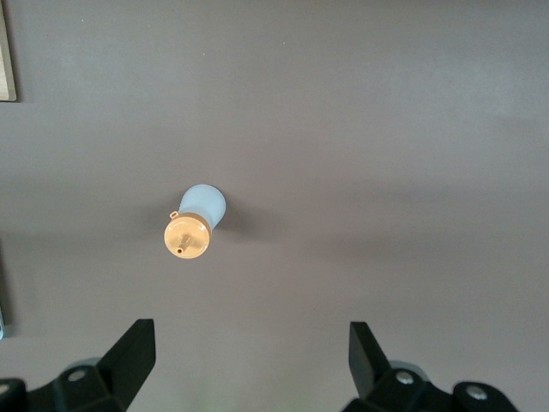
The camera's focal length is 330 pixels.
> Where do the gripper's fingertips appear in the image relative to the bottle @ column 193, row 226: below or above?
below
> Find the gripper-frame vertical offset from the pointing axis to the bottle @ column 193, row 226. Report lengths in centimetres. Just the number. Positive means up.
1.2
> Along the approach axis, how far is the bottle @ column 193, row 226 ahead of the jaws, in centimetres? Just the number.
22.7
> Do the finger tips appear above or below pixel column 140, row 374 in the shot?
above
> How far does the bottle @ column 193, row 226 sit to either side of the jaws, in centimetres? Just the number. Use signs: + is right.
-8.4
